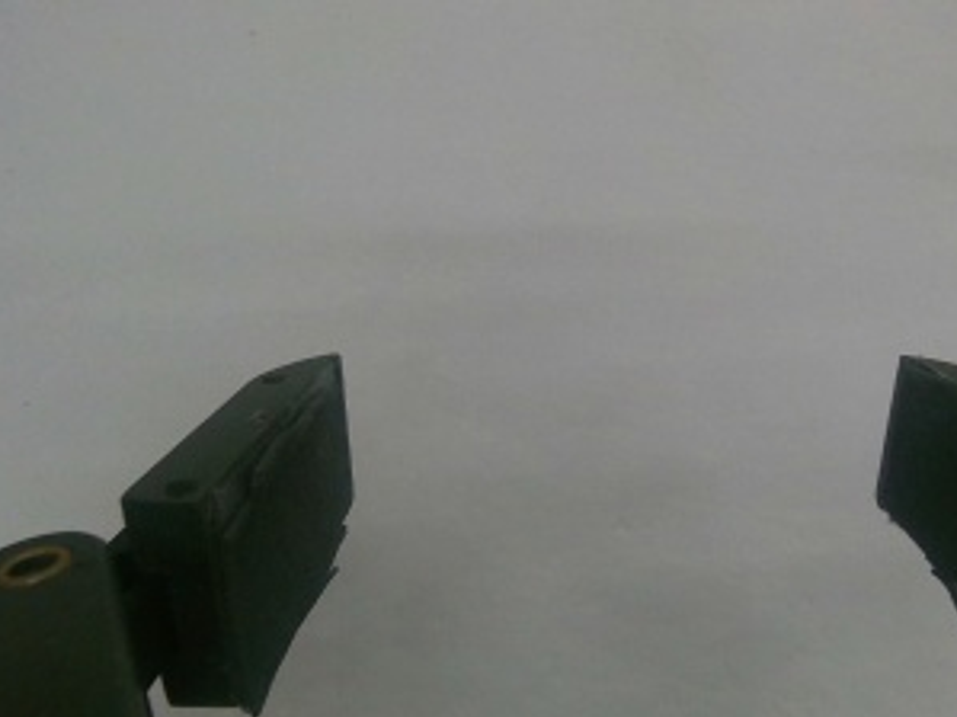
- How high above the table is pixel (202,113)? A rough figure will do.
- About 0cm
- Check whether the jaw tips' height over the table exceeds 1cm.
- Yep
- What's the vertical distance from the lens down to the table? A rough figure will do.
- About 12cm
